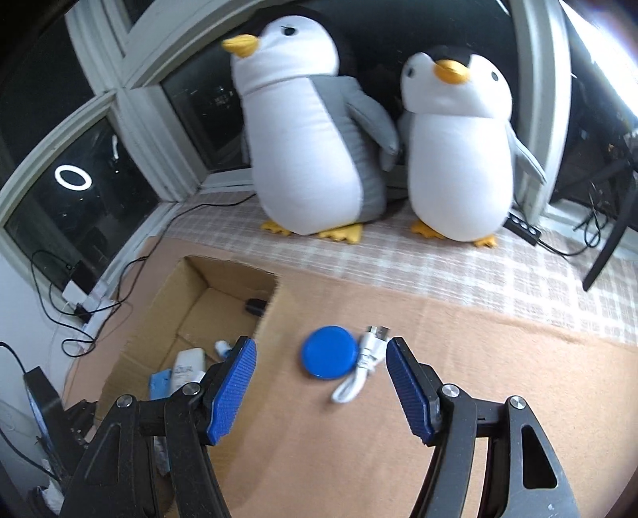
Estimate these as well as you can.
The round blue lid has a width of 50mm.
